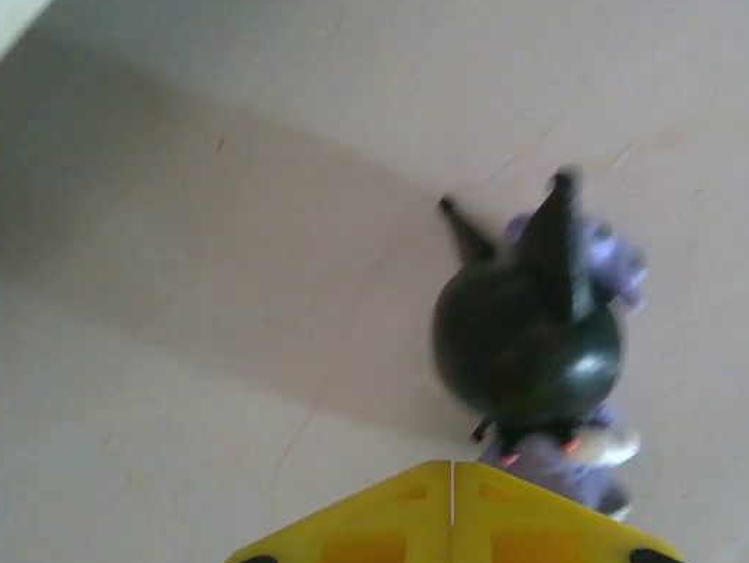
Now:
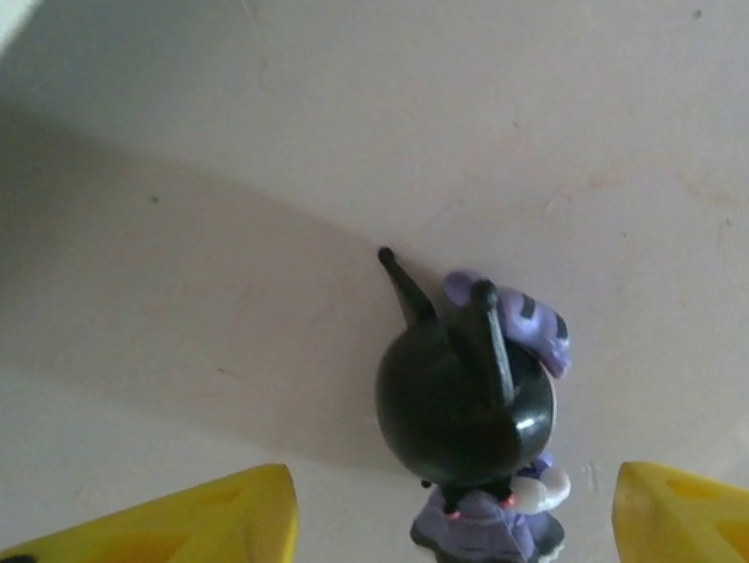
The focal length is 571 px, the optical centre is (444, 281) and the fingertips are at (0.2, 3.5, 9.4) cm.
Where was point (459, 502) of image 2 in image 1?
[516, 445]
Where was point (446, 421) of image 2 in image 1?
[507, 347]
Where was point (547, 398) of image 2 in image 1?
[615, 336]
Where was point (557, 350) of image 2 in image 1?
[632, 281]
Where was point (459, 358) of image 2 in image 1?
[523, 279]
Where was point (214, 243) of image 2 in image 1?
[274, 188]
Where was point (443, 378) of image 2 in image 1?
[505, 302]
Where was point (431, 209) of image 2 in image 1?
[495, 160]
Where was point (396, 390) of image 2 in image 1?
[454, 321]
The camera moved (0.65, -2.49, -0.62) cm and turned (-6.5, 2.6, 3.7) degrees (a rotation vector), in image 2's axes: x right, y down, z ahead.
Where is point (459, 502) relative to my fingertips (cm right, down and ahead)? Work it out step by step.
In image 1: (516, 445)
Lens distortion: small
Corrected for the turn = (516, 445) rotated by (6.5, -2.6, -3.7) degrees = (496, 372)
Parallax in y = 372 - 502 = -130 px
Pixels from centre = 372 - 281 = 91 px
Depth = (focal length * move down - pixels from centre * move ahead) / parallax = (571 * (-2.49) - 91 * (-0.62)) / (-130) = (-1421.79 - (-56.42)) / (-130) = -1365.37 / (-130) = 10.5 cm
Right of the camera = (x - centre x) * depth / focal length = (459 - 444) * 10.5 / 571 = 0.3 cm
Down from the camera = (y - centre y) * depth / focal length = (502 - 281) * 10.5 / 571 = 4.1 cm
Offset = (right, down, depth) - fingertips = (0.3, 4.1, 10.5) - (0.2, 3.5, 9.4) = (0.1, 0.6, 1.1) cm
Between the fingers? maybe
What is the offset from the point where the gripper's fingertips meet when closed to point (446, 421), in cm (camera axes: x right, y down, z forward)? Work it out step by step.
In image 1: (507, 347)
Lens distortion: small
Corrected for the turn = (507, 347) rotated by (6.5, -2.6, -3.7) degrees = (483, 279)
Parallax in y = 279 - 421 = -142 px
Pixels from centre = 279 - 281 = -2 px
Depth = (focal length * move down - pixels from centre * move ahead) / parallax = (571 * (-2.49) - (-2) * (-0.62)) / (-142) = (-1421.79 - 1.24) / (-142) = -1423.03 / (-142) = 10.0 cm
Right of the camera = (x - centre x) * depth / focal length = (446 - 444) * 10.0 / 571 = 0.0 cm
Down from the camera = (y - centre y) * depth / focal length = (421 - 281) * 10.0 / 571 = 2.5 cm
Offset = (right, down, depth) - fingertips = (0.0, 2.5, 10.0) - (0.2, 3.5, 9.4) = (-0.2, -1.0, 0.6) cm
Between the fingers? maybe
